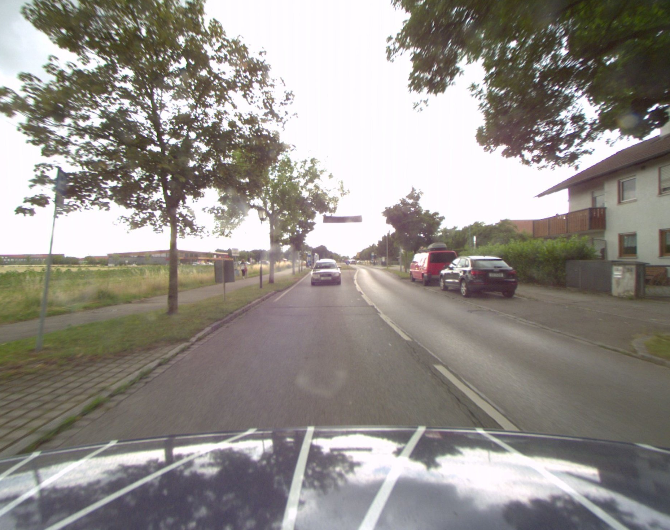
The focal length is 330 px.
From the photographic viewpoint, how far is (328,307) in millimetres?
11038

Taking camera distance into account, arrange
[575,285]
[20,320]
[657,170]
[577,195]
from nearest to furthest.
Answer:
[20,320] < [575,285] < [657,170] < [577,195]

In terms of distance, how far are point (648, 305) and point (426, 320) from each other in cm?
768

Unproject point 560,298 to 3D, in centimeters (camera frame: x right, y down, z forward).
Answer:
(858, 129, 1336)

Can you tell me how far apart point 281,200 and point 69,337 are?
481 inches

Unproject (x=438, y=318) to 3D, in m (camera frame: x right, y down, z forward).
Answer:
(2.77, 1.47, 9.25)

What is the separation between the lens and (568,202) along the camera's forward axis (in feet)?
75.0

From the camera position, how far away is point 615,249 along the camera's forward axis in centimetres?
1826

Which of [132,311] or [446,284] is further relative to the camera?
[446,284]

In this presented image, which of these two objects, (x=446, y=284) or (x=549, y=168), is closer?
(x=549, y=168)

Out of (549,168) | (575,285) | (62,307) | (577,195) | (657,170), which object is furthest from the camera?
(577,195)

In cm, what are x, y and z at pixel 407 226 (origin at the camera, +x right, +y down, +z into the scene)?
(503, -274, 2383)

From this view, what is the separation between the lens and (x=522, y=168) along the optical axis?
8317mm

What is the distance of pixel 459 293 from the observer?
15722 mm

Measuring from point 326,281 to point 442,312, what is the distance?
31.4 feet

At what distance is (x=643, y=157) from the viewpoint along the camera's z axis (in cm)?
1657

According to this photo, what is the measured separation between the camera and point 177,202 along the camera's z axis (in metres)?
7.71

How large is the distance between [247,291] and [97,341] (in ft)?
33.9

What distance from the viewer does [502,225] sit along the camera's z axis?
35.9 meters

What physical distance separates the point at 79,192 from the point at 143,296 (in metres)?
7.94

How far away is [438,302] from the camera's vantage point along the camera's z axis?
1264cm

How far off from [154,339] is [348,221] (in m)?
31.5

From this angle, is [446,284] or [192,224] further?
[446,284]
